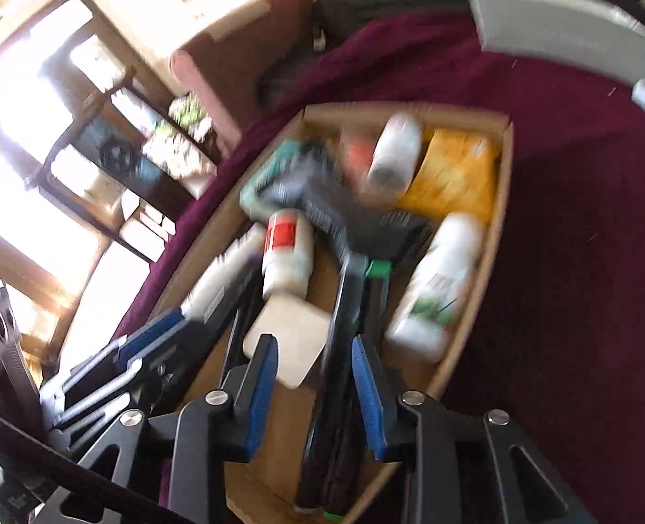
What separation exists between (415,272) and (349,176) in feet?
0.254

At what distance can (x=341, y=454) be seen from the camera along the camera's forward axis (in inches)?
4.32

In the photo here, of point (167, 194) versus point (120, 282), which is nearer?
point (167, 194)

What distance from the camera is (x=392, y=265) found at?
0.153 metres

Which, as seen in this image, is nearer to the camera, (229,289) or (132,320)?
(229,289)

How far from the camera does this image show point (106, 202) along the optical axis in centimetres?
228.0

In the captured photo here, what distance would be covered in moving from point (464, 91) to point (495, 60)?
0.107 metres

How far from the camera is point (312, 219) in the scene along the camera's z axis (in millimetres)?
187

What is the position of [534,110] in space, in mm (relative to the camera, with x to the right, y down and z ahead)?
(211, -151, 199)

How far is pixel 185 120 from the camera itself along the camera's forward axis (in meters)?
1.744

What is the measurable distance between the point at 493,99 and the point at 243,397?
324 mm

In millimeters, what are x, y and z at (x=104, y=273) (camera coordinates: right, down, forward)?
(-1937, 85, 2047)

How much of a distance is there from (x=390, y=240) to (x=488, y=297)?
2.69 inches

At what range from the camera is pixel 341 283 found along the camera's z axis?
0.474 feet

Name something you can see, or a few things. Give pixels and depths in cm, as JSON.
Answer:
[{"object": "green-capped marker", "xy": [377, 292], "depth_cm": 14.3}]

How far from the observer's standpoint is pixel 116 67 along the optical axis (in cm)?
180.3

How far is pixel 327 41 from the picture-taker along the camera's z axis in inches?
46.61

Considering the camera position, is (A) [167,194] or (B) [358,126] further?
(A) [167,194]
